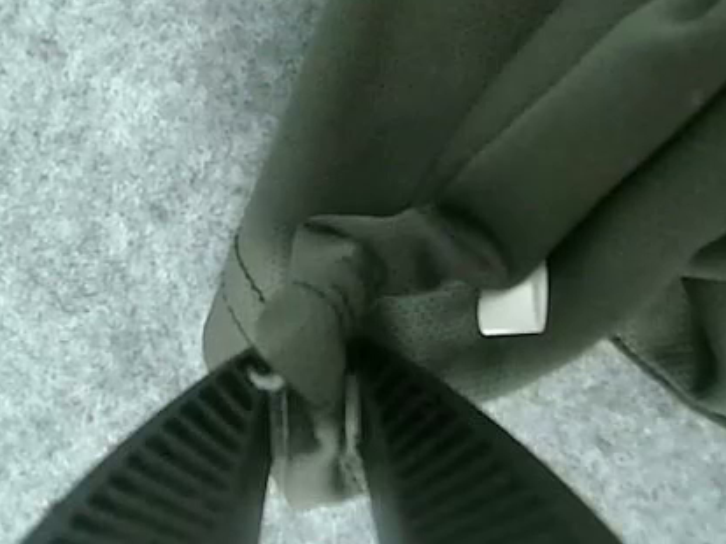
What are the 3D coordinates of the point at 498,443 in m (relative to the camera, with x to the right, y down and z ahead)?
(0.017, 0.021, 0.101)

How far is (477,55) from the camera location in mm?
135

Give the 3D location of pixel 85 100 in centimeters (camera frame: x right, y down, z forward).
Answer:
(-5.6, -3.4, 15.7)

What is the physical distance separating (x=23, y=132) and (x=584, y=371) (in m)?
0.123

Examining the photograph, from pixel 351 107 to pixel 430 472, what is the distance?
0.068 m

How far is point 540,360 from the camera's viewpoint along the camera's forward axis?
0.464 ft

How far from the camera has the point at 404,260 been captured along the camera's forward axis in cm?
13.7

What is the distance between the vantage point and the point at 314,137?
141 mm

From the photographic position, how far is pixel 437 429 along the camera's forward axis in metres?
0.106

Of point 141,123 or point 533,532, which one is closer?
point 533,532

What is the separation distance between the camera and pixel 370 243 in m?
0.138

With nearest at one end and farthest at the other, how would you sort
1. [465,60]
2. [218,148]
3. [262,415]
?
[262,415] → [465,60] → [218,148]

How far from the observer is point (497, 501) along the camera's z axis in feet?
0.305

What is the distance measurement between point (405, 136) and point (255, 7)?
0.038 metres

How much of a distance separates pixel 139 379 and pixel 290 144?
66 millimetres

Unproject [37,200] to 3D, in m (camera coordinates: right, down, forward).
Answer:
(-0.068, -0.015, 0.165)

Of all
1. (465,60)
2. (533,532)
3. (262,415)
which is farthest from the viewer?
(465,60)

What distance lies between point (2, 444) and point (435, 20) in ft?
0.448

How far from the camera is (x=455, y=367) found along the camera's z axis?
0.142 m

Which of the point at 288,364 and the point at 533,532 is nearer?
the point at 533,532

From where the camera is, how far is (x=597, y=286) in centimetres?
13.3

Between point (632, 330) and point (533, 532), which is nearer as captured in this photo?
point (533, 532)
